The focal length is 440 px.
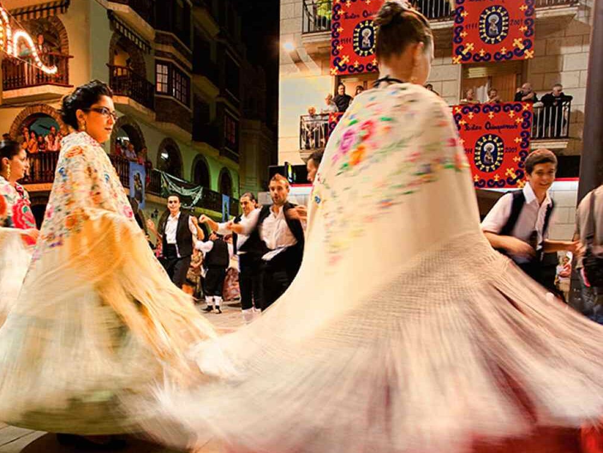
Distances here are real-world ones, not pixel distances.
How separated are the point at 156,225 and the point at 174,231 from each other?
1146 cm

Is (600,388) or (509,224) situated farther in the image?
(509,224)

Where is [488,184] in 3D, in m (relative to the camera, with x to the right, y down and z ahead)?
(4.06, -0.90, 9.83)

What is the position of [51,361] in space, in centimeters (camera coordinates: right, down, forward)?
(-105, 57, 180)

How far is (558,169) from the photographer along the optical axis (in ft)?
33.7

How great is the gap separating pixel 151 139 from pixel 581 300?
16.6 m

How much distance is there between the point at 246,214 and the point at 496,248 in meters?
3.53

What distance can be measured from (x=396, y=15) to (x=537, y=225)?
197cm

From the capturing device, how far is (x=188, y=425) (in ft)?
3.90

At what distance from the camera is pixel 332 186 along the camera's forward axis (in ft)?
4.71

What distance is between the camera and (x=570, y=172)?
10.2m

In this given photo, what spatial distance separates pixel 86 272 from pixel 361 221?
1.34m

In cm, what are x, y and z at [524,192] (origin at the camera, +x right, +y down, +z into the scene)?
(142, -22, 291)

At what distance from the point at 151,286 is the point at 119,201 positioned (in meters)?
0.47

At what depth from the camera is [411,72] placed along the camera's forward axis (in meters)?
1.52

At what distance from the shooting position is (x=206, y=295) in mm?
7678

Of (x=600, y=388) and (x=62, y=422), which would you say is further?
(x=62, y=422)

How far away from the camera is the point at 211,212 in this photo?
21.3 metres

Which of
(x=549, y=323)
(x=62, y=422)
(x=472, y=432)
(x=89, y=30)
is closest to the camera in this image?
(x=472, y=432)

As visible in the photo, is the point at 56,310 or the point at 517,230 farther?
the point at 517,230

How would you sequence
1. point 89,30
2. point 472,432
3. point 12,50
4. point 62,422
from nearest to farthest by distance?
point 472,432
point 62,422
point 12,50
point 89,30

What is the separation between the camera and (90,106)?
7.40 feet

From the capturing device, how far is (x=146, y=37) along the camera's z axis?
17221 mm
